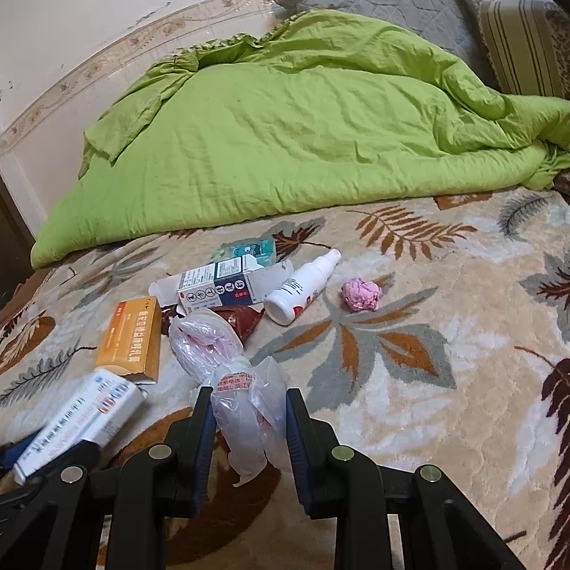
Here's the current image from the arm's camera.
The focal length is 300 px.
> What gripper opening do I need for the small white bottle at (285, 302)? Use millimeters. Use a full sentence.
The real width of the small white bottle at (285, 302) is roughly 28 mm.
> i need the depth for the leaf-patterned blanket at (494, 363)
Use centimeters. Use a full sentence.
The distance between the lens and the leaf-patterned blanket at (494, 363) is 15.4 cm.
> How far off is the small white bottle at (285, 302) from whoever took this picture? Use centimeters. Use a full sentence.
The depth of the small white bottle at (285, 302) is 24.0 cm.
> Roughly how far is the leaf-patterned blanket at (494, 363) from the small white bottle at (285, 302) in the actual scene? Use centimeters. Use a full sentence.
Measured point to point, the leaf-patterned blanket at (494, 363) and the small white bottle at (285, 302) are 17.4 cm apart.
